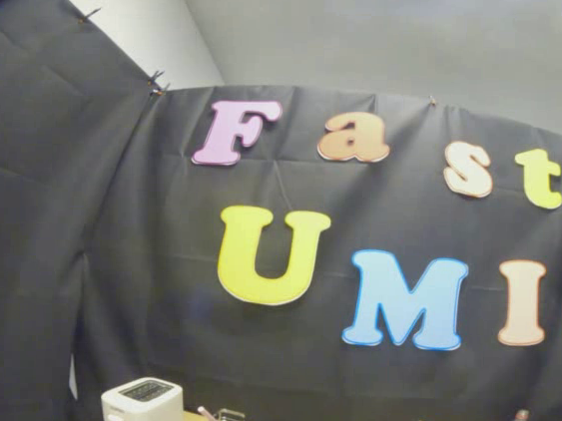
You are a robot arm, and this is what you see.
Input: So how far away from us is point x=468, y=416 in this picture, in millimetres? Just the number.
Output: 637
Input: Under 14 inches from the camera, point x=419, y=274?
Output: No
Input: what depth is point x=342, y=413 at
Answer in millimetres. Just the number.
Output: 721
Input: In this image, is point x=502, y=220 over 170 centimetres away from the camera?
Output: No
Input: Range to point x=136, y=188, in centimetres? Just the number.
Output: 107.2
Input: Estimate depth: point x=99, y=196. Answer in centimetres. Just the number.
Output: 108.6
